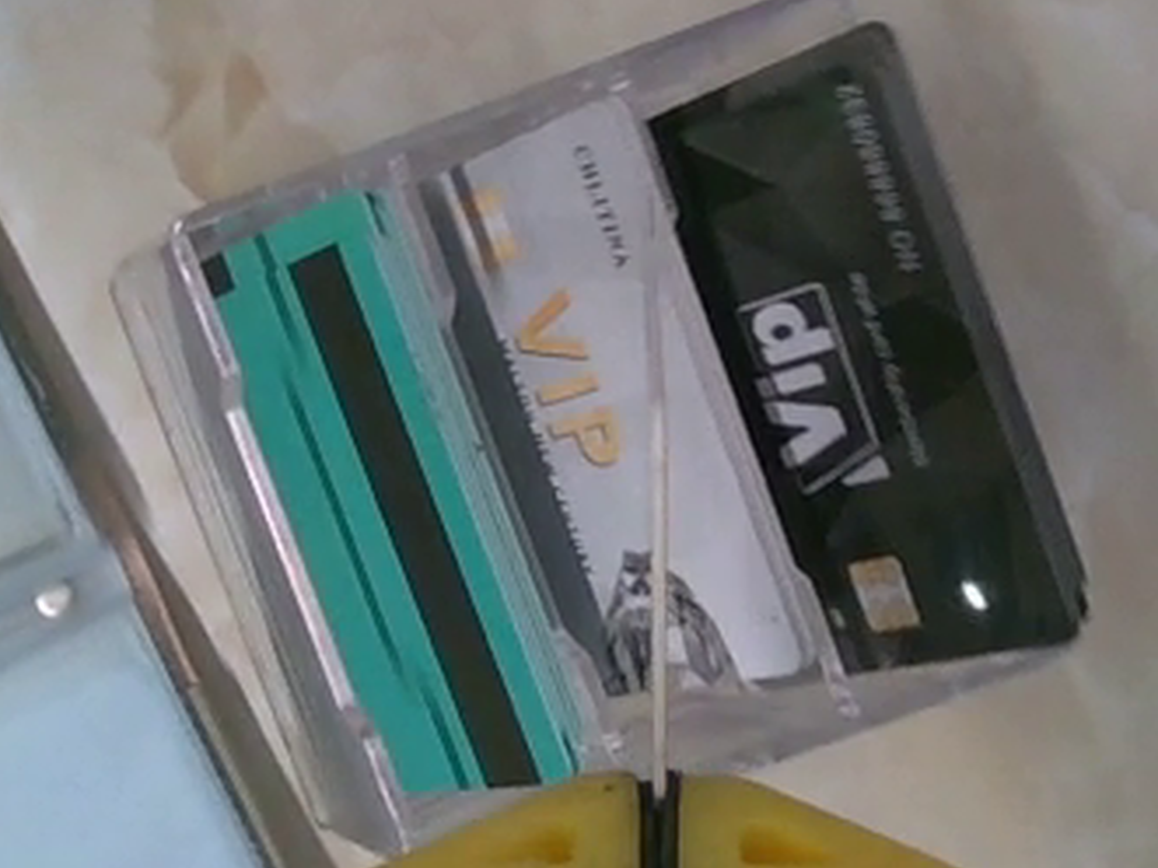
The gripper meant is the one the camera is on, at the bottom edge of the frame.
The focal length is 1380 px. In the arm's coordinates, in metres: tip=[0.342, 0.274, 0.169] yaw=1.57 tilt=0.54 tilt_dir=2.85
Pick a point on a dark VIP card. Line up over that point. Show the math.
Dark VIP card: at (869, 365)
Spot straight below the gripper: (525, 623)
Gap right in the picture ~ 0.048 m
Gap up in the picture ~ 0.037 m
Picture right, in the arm's axes = (cos(yaw), sin(yaw)) = (cos(1.57), sin(1.57)) = (0.001, 1.000)
Picture up, in the arm's axes = (-sin(yaw), cos(yaw)) = (-1.000, 0.001)
Move = gap right * picture right + gap up * picture up = 0.048 * (0.001, 1.000) + 0.037 * (-1.000, 0.001) = (-0.037, 0.048) m
New position = tip + move = (0.342, 0.274) + (-0.037, 0.048) = (0.305, 0.322) m
Length of the move = sqrt((-0.037)**2 + 0.048**2) = 0.061 m
Lined up before the move (within 0.02 m)? 0.061 >= 0.02, so no
